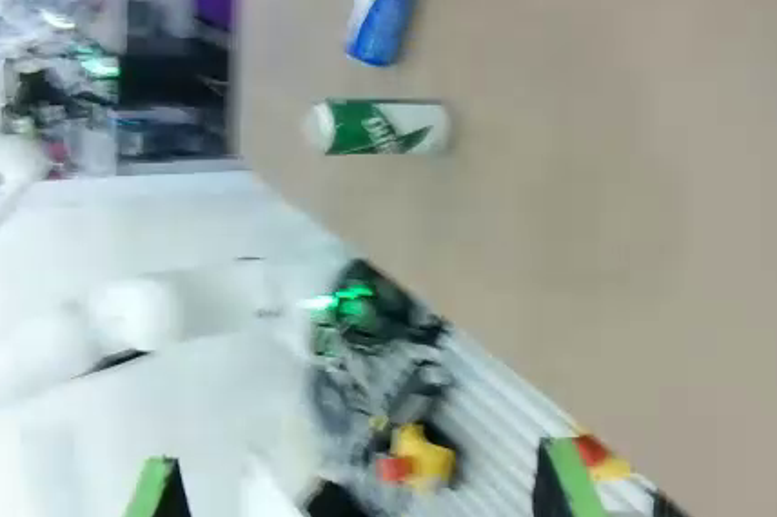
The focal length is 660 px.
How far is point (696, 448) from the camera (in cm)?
40.3
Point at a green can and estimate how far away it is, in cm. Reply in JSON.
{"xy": [378, 131], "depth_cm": 57.8}
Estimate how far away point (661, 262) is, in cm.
42.6
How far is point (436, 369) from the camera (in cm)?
87.9
